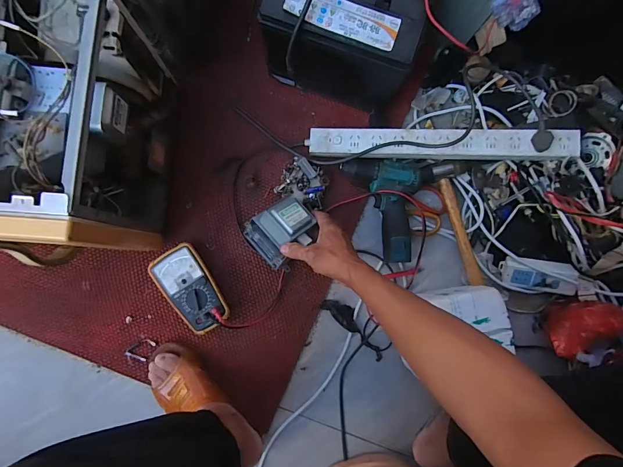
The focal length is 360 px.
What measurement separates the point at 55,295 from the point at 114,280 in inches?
4.24

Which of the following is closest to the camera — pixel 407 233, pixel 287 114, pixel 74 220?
pixel 74 220

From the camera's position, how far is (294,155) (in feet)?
2.345

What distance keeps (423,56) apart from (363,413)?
0.732 meters

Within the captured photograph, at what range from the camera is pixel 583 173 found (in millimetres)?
657

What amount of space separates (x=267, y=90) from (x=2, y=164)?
1.527ft

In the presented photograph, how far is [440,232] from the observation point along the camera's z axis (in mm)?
740

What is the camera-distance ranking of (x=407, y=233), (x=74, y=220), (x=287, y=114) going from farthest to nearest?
(x=287, y=114) > (x=407, y=233) > (x=74, y=220)

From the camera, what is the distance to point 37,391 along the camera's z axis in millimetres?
685

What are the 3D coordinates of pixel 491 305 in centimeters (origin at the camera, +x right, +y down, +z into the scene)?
(29.6, 11.8, 59.5)

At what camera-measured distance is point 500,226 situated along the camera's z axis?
718mm

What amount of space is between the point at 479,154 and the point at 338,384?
1.706ft

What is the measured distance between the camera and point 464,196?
744 mm

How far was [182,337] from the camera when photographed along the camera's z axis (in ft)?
2.279

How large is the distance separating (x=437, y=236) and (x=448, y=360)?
411 mm

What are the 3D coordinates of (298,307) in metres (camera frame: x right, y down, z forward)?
(-0.026, 0.147, 0.717)

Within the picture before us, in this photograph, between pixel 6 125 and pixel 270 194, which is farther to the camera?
pixel 270 194

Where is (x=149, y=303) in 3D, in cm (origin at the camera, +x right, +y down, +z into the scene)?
(-31.5, 13.6, 70.4)

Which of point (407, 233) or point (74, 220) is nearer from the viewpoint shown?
point (74, 220)

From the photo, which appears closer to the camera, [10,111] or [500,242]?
[10,111]

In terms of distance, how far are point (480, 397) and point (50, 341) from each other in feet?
2.441

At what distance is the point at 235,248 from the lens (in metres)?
0.727

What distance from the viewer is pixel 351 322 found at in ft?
2.344
